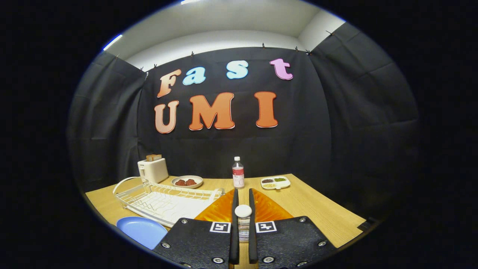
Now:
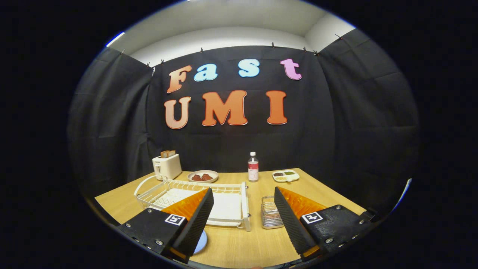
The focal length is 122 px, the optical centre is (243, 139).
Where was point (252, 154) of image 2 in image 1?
[236, 158]
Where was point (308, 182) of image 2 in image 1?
[300, 189]
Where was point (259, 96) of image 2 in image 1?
[247, 98]
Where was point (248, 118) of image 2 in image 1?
[236, 122]
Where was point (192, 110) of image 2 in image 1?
[179, 114]
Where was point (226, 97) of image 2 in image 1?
[213, 100]
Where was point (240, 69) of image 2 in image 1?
[228, 71]
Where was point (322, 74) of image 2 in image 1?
[315, 73]
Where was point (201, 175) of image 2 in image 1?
[185, 180]
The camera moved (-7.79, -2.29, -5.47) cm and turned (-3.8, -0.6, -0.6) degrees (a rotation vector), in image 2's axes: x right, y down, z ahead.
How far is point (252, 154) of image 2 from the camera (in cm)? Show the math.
Same point in image 1: (236, 158)
Lens distortion: small
Corrected for the turn = (236, 158) rotated by (3.8, 0.6, 0.6) degrees = (237, 150)
Shift in x = 237 - 252 = -15 px
Pixels from centre = 237 - 243 = -6 px
Depth = (focal length · move right - pixels from centre · move ahead) / shift = (122 · (-7.79) - (-6) · (-5.47)) / (-15) = (-950.38 - 32.82) / (-15) = -983.2 / (-15) = 65.5 cm
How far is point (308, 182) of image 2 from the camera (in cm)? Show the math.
Same point in image 1: (300, 189)
Lens distortion: too large to triangulate
Estimated depth ≈ 53.6 cm
